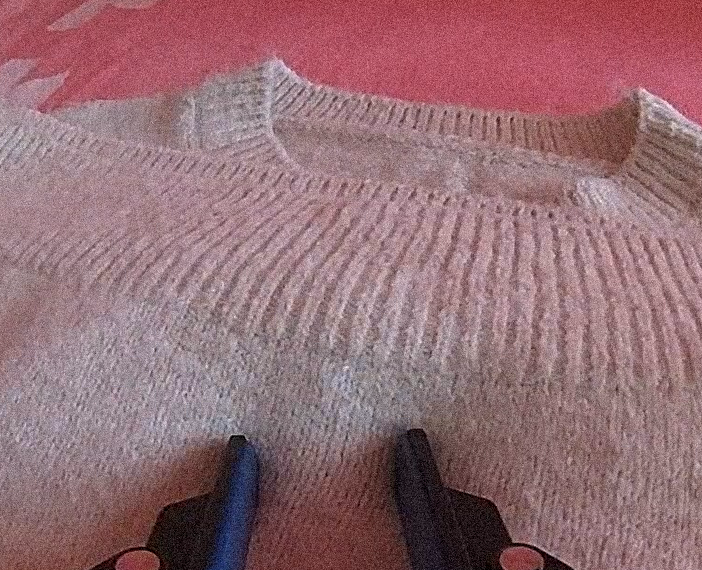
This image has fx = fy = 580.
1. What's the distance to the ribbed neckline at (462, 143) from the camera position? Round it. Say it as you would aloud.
Eighteen centimetres.
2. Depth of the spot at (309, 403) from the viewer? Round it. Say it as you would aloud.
Twelve centimetres.
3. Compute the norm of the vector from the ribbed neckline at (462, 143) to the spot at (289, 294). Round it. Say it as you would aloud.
Nine centimetres.
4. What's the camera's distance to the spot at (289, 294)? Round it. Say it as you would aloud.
Thirteen centimetres.
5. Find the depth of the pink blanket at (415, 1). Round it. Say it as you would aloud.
Twenty-nine centimetres.
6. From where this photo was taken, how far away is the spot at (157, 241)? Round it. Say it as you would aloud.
Fifteen centimetres.
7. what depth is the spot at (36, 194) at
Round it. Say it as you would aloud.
Eighteen centimetres.
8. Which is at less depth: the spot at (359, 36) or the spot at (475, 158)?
The spot at (475, 158).
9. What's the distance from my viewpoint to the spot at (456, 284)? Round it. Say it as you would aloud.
Thirteen centimetres.
